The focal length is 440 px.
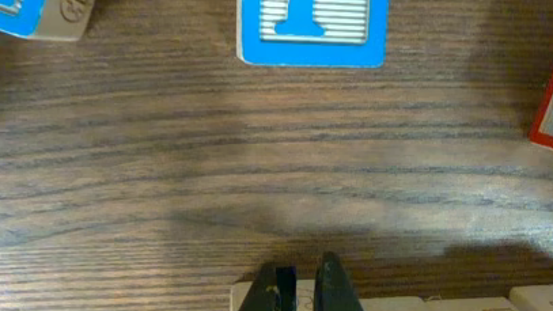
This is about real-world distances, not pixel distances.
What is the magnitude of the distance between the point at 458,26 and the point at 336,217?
66mm

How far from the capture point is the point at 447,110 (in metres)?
0.128

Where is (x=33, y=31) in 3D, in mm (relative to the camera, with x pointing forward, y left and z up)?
(83, 46, 24)

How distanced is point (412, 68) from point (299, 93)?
3.3 cm

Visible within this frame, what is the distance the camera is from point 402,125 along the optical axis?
128 millimetres

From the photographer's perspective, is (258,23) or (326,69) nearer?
(258,23)

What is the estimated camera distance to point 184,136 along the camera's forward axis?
0.122 meters

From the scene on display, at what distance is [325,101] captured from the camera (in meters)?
0.124

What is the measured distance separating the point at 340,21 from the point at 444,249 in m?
0.085

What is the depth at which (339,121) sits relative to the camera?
0.412 ft

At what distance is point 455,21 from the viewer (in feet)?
0.401

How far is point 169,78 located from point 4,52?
0.135 ft

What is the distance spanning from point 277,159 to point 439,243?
58 mm

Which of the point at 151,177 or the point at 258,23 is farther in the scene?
the point at 151,177

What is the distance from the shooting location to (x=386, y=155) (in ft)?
0.425

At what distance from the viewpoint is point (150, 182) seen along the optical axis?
0.124 m

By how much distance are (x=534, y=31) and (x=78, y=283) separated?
15.1cm

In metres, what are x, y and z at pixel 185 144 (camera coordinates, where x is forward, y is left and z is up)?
(0.122, 0.025, 0.003)

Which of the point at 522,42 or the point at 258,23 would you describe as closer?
the point at 258,23

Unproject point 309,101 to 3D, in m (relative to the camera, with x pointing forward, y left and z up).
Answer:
(0.123, -0.009, 0.015)

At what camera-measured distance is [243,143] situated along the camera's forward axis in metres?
0.124
